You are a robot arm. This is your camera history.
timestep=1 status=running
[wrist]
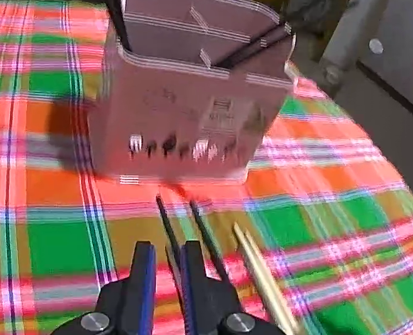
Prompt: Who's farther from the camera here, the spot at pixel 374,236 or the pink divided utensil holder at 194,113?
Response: the spot at pixel 374,236

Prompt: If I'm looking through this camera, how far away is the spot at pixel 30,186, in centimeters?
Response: ~24.6 centimeters

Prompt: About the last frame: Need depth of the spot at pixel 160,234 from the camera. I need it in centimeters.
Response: ~26.3 centimeters

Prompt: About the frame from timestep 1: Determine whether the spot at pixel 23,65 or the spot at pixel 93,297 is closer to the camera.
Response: the spot at pixel 93,297

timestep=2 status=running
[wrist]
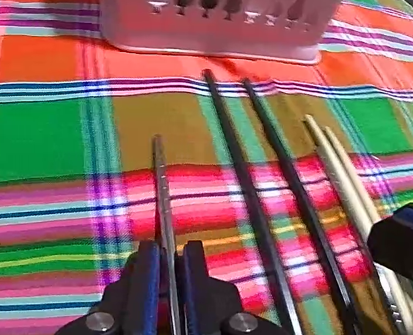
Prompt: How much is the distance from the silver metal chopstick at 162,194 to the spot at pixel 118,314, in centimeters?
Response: ~6.2 centimeters

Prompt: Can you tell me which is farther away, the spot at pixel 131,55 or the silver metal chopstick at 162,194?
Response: the spot at pixel 131,55

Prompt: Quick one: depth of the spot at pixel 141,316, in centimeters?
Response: ~8.1 centimeters

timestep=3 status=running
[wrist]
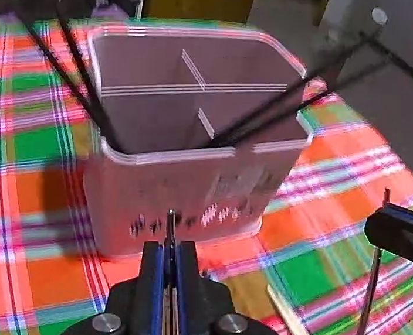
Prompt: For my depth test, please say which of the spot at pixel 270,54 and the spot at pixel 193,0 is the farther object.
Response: the spot at pixel 193,0

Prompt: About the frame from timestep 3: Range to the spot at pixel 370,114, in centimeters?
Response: ~122.6 centimeters

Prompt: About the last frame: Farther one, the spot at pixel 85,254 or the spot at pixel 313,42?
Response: the spot at pixel 313,42

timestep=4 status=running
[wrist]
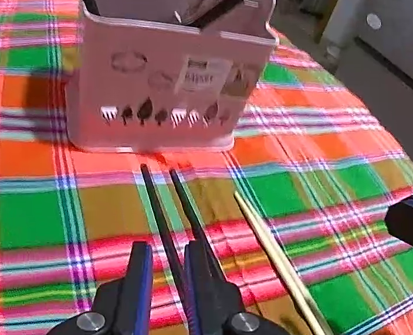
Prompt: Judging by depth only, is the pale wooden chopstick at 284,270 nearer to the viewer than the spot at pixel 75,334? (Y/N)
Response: N

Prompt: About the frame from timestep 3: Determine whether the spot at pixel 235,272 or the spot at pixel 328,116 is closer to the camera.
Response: the spot at pixel 235,272

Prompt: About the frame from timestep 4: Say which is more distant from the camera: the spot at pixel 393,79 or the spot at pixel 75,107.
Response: the spot at pixel 393,79

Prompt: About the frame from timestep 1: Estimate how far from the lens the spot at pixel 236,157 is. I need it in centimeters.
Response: ~32.4 centimeters

